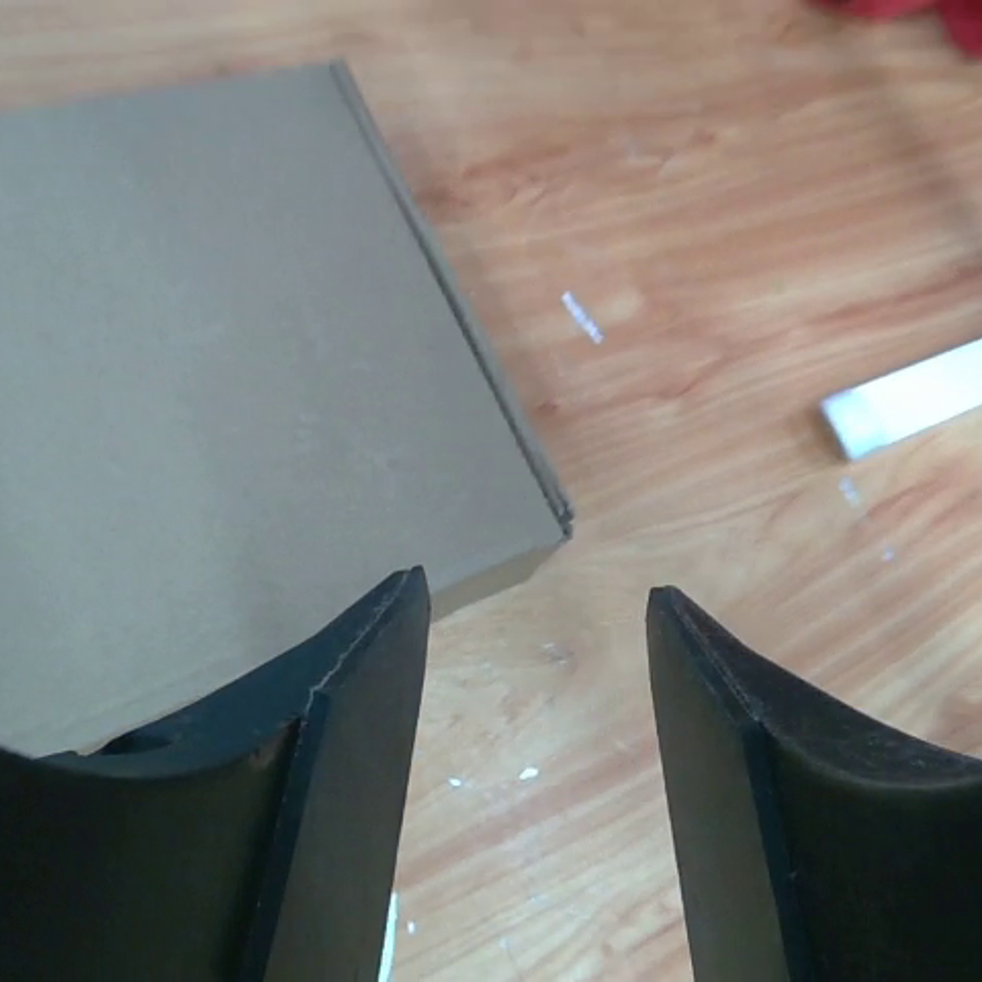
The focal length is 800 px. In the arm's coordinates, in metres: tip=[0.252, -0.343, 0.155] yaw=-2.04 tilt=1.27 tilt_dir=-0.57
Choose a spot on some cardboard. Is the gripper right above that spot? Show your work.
Cardboard: at (191, 393)
Spot straight below the gripper: (414, 695)
Error right in the picture: about -0.079 m
Error up in the picture: about 0.070 m
Picture right, in the arm's axes = (cos(yaw), sin(yaw)) = (cos(-2.04), sin(-2.04)) = (-0.452, -0.892)
Picture up, in the arm's axes = (-sin(yaw), cos(yaw)) = (0.892, -0.452)
Move = error right * picture right + error up * picture up = -0.079 * (-0.452, -0.892) + 0.070 * (0.892, -0.452) = (0.098, 0.039) m
Target = tip + move = (0.252, -0.343) + (0.098, 0.039) = (0.350, -0.304) m
Distance to move = sqrt(0.098^2 + 0.039^2) = 0.105 m
Lined up (within 0.02 m)? 0.105 >= 0.02, so no
